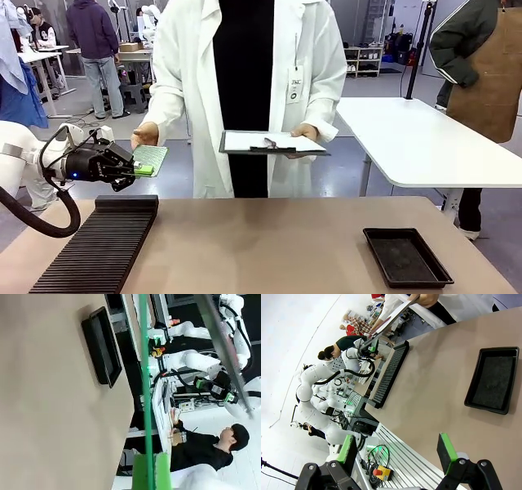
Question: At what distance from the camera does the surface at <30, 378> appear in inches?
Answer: 17.2 in.

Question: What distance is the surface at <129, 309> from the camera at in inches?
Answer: 70.6 in.

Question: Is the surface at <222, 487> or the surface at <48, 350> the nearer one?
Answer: The surface at <48, 350>.

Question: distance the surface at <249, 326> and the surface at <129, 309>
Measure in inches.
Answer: 128.7 in.

